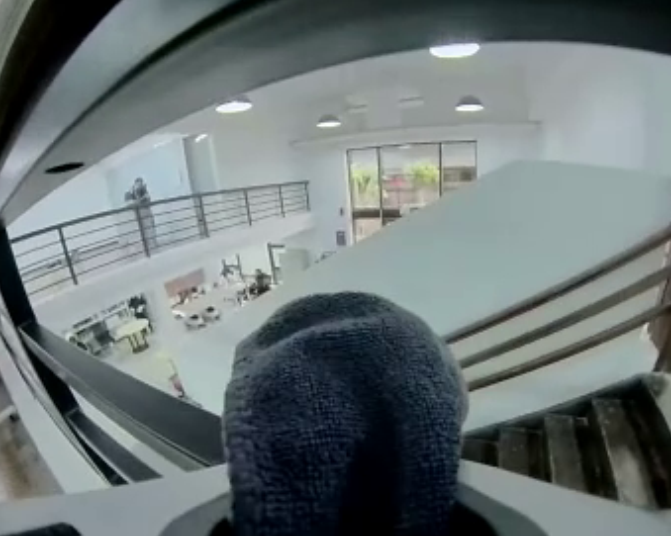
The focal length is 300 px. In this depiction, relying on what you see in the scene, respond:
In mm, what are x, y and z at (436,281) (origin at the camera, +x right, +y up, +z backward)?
(536, -67, -1526)

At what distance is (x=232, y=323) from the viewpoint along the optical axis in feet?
8.105

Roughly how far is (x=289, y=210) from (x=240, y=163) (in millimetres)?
1928

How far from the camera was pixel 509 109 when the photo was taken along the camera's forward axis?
5285mm

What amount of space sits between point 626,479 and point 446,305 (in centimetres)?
117.8

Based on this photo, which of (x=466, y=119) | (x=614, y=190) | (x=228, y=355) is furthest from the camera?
(x=466, y=119)

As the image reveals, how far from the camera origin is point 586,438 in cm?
101.2

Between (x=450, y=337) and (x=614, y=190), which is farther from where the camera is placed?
(x=450, y=337)

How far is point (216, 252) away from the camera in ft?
18.513

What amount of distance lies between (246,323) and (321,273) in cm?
90.9

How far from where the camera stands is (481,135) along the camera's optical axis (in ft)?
19.907

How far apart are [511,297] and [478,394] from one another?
0.601m

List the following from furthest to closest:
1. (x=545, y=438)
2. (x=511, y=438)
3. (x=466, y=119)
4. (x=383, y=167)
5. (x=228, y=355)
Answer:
(x=383, y=167) > (x=466, y=119) > (x=228, y=355) > (x=511, y=438) > (x=545, y=438)

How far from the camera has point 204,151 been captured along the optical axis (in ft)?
20.151

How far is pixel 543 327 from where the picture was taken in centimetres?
124.6

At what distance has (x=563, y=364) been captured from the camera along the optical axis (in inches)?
47.83

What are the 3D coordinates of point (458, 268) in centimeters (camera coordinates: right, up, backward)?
(62.8, 1.0, -145.2)

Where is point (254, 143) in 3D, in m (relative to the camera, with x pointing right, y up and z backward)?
(-1.936, 2.966, -6.896)

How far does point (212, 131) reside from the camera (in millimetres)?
5937

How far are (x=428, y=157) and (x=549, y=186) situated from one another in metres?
6.472

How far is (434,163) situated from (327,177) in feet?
9.392

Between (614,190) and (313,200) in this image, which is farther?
(313,200)
